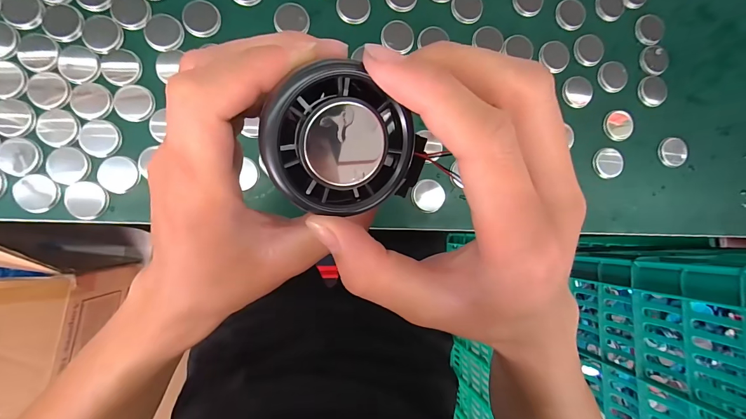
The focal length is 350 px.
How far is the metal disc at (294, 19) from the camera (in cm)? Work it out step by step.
Opposite edges: (273, 19), (310, 19)
Physical span ≈ 3.3 cm
Span in pixels = 310 - 273 = 37 px
Distance = focal length × physical span / span in pixels = 350 × 3.3 / 37 = 31.2 cm
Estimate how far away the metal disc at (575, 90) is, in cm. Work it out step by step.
Opposite edges: (577, 76), (577, 108)
Physical span ≈ 3.2 cm
Span in pixels = 108 - 76 = 32 px
Distance = focal length × physical span / span in pixels = 350 × 3.2 / 32 = 35.0 cm
